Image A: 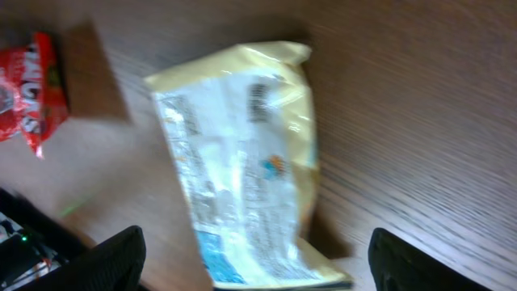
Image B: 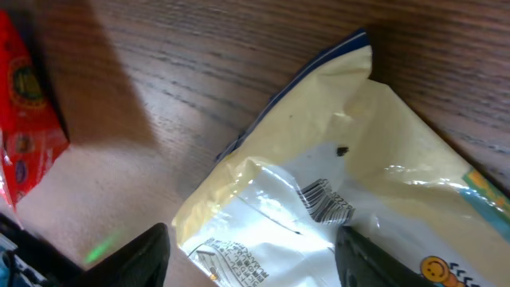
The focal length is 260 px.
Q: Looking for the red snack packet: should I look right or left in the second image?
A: Left.
